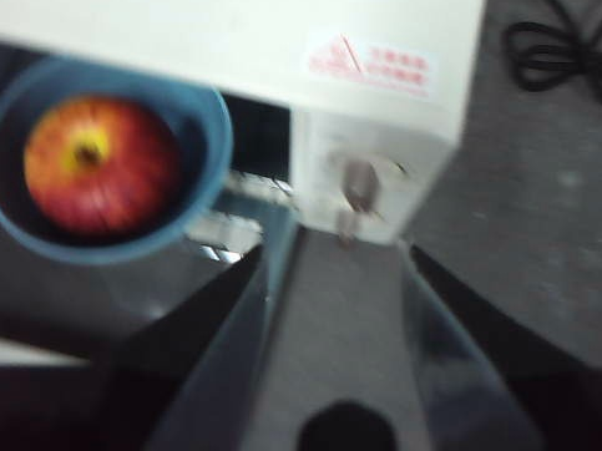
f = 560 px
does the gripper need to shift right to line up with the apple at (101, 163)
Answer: No.
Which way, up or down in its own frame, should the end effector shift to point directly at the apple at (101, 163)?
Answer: Down.
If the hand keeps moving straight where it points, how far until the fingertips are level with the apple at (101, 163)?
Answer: ~134 mm.
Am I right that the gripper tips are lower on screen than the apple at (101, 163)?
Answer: Yes.
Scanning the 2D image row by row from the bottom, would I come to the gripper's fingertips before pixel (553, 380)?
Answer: No.
